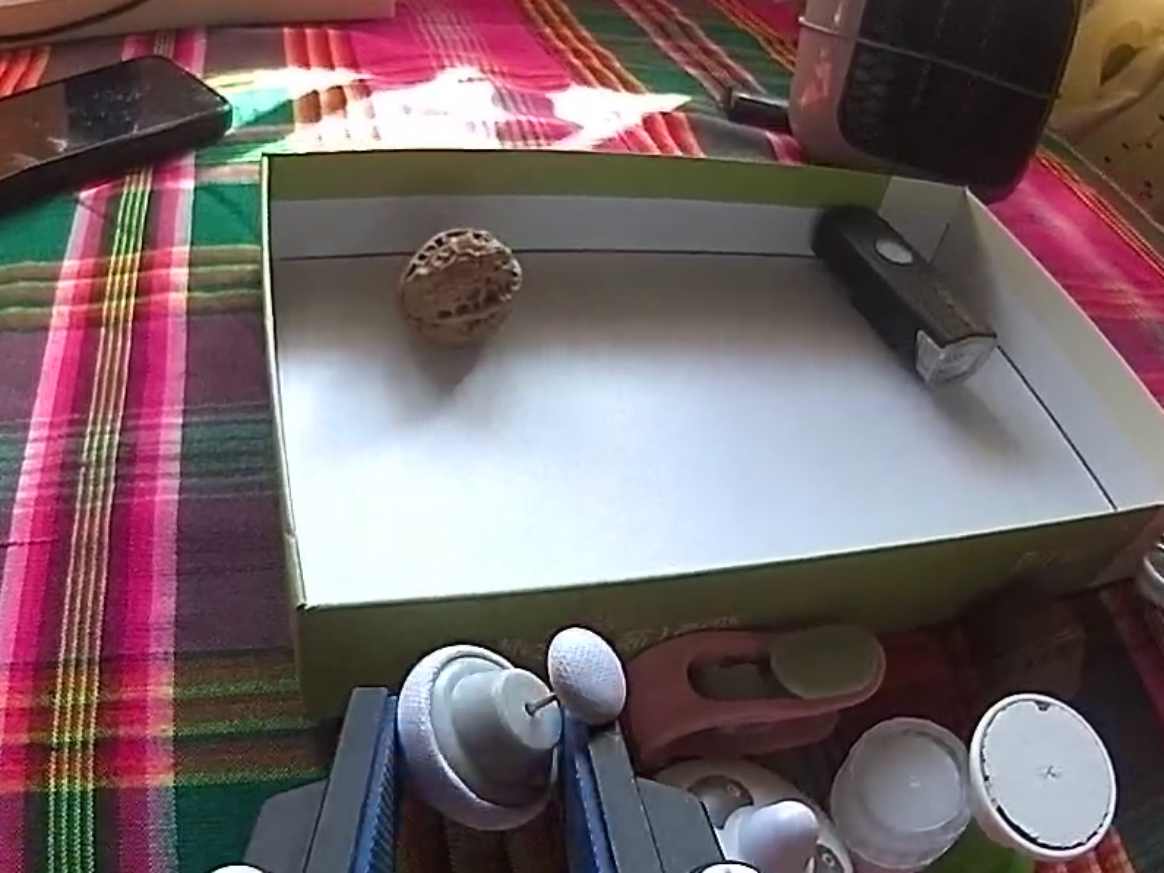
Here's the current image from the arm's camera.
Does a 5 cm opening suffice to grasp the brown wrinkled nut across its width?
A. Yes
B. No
A
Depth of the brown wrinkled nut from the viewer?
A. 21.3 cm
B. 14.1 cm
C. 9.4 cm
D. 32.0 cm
A
